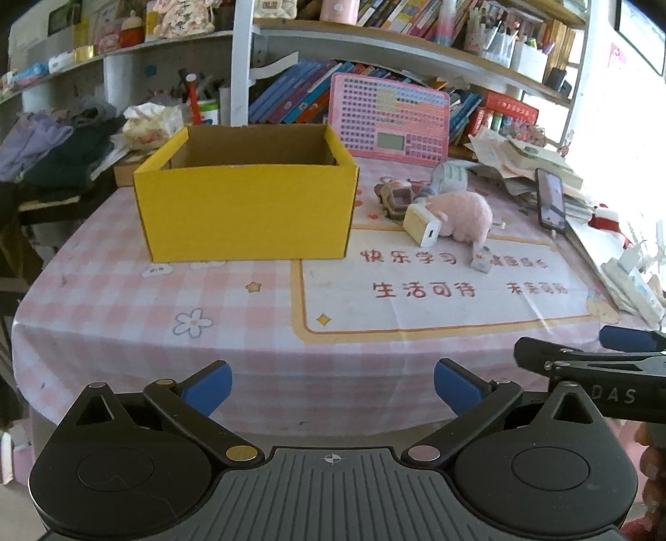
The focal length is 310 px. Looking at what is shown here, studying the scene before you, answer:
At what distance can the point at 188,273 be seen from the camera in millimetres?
331

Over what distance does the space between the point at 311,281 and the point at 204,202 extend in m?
0.145

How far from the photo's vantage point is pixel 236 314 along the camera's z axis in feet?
0.968

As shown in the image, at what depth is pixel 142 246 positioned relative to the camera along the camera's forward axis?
14.11 inches

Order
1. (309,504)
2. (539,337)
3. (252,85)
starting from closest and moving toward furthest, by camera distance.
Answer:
(309,504) → (539,337) → (252,85)

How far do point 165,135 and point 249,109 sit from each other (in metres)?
0.285

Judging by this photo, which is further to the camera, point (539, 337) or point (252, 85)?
point (252, 85)

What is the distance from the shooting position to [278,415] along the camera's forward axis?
12.13 inches

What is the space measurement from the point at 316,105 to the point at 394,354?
699 mm

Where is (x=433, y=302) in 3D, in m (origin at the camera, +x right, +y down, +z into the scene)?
(0.114, 0.017, 0.343)

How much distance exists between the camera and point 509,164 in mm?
621

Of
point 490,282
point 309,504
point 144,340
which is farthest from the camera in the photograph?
point 490,282

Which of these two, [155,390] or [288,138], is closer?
[155,390]

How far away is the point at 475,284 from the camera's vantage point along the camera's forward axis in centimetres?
37.9

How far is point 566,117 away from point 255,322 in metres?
1.067

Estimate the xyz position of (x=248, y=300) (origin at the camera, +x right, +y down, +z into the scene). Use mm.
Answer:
(-88, 13, 312)

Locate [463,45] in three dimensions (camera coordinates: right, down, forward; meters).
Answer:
(0.356, -0.669, 0.607)

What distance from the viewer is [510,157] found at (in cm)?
64.6

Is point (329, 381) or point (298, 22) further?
point (298, 22)

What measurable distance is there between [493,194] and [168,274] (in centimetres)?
70.4

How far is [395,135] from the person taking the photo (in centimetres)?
70.2

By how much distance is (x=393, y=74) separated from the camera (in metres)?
0.669

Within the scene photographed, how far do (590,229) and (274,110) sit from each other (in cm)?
89.8
